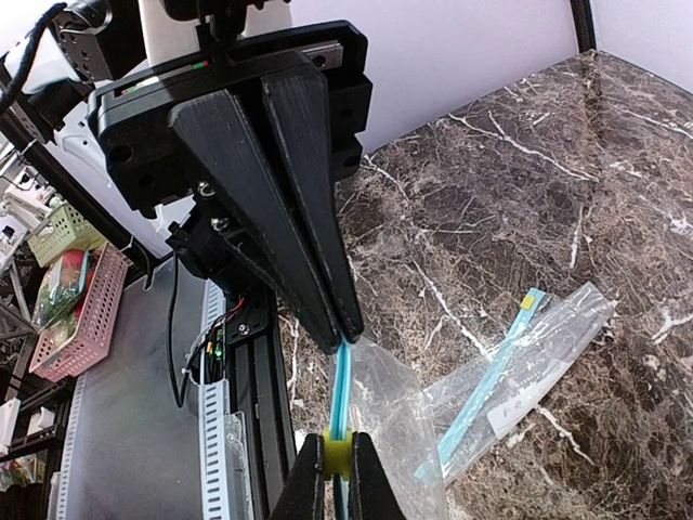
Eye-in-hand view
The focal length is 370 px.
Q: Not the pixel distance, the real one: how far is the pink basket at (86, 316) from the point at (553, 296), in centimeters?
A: roughly 71.9cm
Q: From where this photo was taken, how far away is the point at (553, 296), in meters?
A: I'd say 0.301m.
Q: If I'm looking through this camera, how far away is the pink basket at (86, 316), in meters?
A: Looks like 0.573m.
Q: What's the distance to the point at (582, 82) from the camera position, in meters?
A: 0.468m from the camera.
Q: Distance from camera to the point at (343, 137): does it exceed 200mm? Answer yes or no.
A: No
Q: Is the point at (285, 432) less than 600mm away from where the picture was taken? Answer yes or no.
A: Yes
